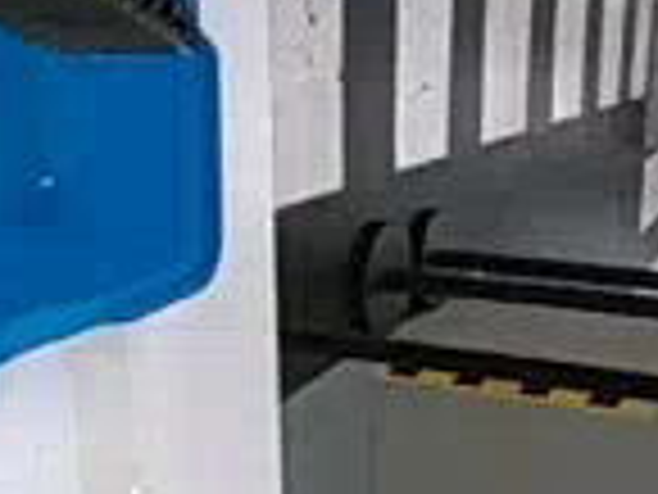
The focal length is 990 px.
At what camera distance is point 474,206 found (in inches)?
135.96

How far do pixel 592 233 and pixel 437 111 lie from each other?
8.333 feet

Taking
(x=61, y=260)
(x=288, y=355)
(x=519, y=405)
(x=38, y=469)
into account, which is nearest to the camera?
(x=61, y=260)

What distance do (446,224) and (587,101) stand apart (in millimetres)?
1908

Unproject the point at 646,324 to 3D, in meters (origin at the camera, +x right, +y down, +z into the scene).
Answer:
(0.961, 0.230, 2.863)

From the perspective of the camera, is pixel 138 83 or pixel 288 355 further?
pixel 288 355

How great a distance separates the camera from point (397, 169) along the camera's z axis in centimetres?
280.5

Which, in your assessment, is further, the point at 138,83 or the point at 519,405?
the point at 519,405

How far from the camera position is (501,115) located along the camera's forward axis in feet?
11.727

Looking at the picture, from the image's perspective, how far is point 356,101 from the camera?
2530 millimetres

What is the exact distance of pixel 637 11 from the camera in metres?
5.747

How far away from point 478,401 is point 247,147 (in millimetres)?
2075

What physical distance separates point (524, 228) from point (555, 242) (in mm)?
562

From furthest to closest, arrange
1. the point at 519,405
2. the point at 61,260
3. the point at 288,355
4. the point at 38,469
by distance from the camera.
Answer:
the point at 519,405
the point at 288,355
the point at 38,469
the point at 61,260

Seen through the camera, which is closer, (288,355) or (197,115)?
(197,115)

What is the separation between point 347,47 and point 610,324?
44.59 inches

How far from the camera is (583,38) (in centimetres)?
455.4

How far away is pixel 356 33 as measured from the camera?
8.165ft

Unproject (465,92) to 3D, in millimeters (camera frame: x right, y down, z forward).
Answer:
(451, -500, 3223)

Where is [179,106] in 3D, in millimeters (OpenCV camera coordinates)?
(-66, -65, 495)

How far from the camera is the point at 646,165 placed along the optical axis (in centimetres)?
660.2

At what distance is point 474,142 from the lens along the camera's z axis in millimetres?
3377

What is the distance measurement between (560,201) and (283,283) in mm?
2522
